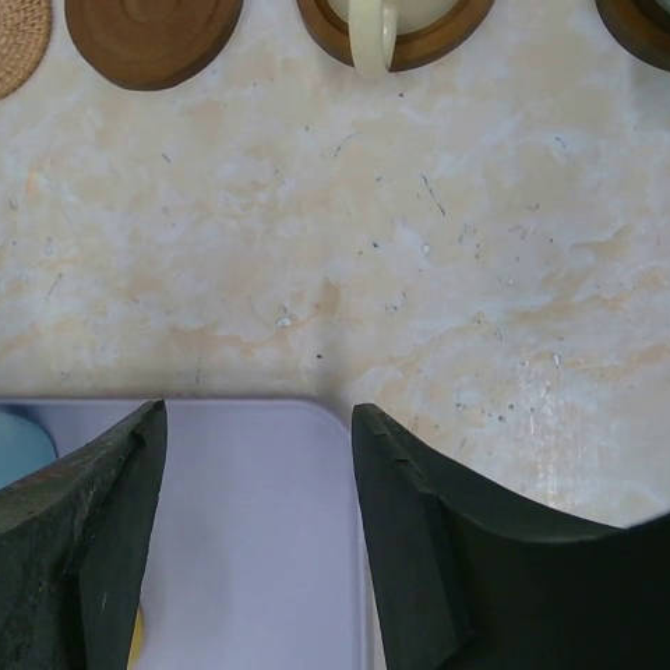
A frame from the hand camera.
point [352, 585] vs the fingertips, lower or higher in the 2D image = lower
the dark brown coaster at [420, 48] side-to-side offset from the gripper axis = 3 inches to the right
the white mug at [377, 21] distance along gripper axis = 6 inches
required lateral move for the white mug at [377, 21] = right
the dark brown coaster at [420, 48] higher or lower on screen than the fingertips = higher
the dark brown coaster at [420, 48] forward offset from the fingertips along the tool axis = 8 inches
